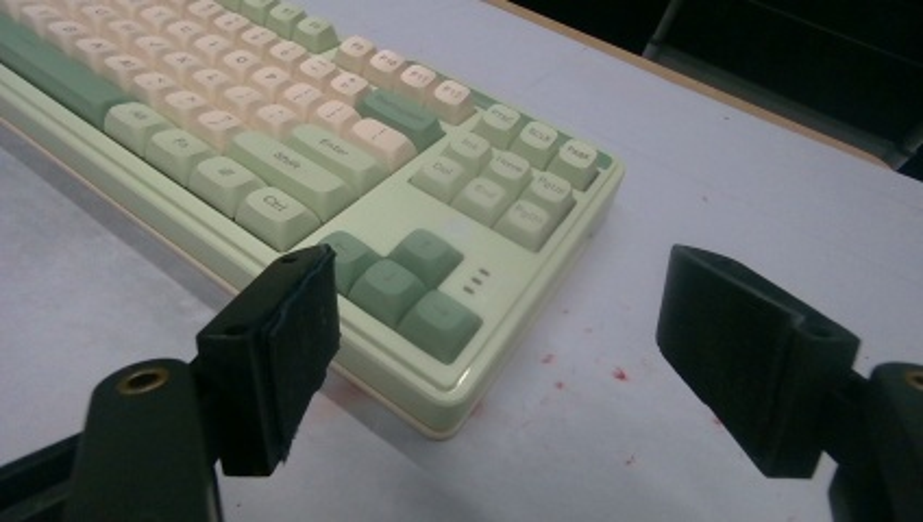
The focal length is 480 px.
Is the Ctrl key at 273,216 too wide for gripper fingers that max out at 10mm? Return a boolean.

true

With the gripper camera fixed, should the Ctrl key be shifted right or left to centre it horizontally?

right

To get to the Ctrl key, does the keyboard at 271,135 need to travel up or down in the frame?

down

